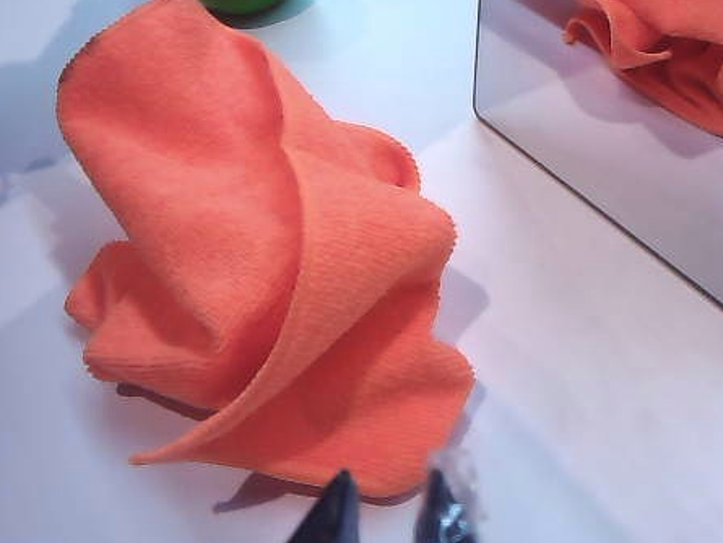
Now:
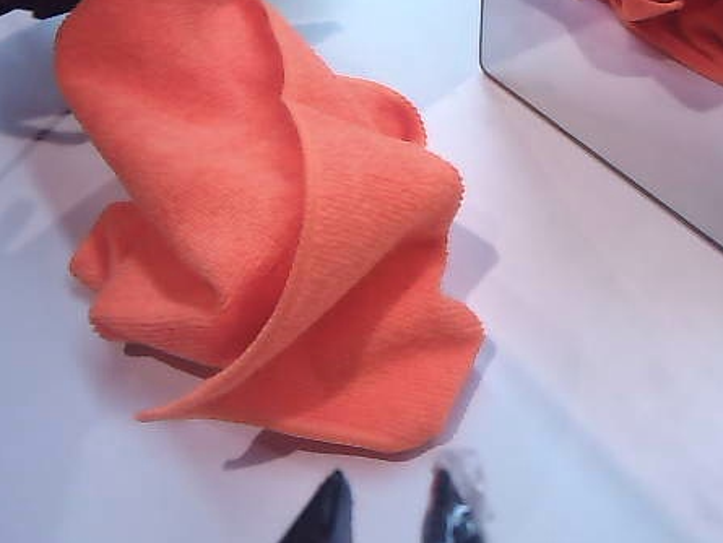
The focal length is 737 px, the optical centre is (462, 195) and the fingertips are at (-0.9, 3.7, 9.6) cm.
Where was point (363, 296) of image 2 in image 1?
[355, 340]
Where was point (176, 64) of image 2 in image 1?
[176, 107]
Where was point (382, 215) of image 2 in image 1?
[377, 261]
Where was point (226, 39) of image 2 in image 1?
[226, 84]
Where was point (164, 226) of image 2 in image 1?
[162, 269]
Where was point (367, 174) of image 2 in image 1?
[363, 221]
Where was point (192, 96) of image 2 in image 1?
[192, 139]
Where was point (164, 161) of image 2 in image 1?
[163, 204]
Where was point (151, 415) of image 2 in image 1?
[144, 458]
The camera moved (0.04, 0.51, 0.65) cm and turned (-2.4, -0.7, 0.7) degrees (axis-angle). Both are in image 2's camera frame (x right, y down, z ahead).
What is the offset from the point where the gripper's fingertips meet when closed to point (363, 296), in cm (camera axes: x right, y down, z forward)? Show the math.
Same point in image 1: (355, 340)
Lens distortion: small, but the parallax is too slight for a reliable depth
Estimated depth: about 25.8 cm
Right of the camera = (x - centre x) * depth / focal length = (363 - 462) * 25.8 / 737 = -3.5 cm
Down from the camera = (y - centre y) * depth / focal length = (296 - 195) * 25.8 / 737 = 3.5 cm
Offset = (right, down, depth) - fingertips = (-3.5, 3.5, 25.8) - (-0.9, 3.7, 9.6) = (-2.6, -0.2, 16.2) cm
Between the fingers? no
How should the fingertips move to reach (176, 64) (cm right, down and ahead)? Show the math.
Same point in image 1: (176, 107)
Lens distortion: small
With the camera's turn undone = (176, 107) rotated by (2.4, 0.7, -0.7) degrees = (183, 79)
Disparity in y = 79 - 64 = 15 px
Pixels from centre = 79 - 195 = -116 px
Depth = (focal length * move down - pixels from centre * move ahead) / disparity = (737 * 0.51 - (-116) * 0.65) / 15 = (375.87 - (-75.4)) / 15 = 451.27 / 15 = 30.1 cm
Right of the camera = (x - centre x) * depth / focal length = (176 - 462) * 30.1 / 737 = -11.7 cm
Down from the camera = (y - centre y) * depth / focal length = (64 - 195) * 30.1 / 737 = -5.4 cm
Offset = (right, down, depth) - fingertips = (-11.7, -5.4, 30.1) - (-0.9, 3.7, 9.6) = (-10.8, -9.1, 20.5) cm
Between the fingers? no
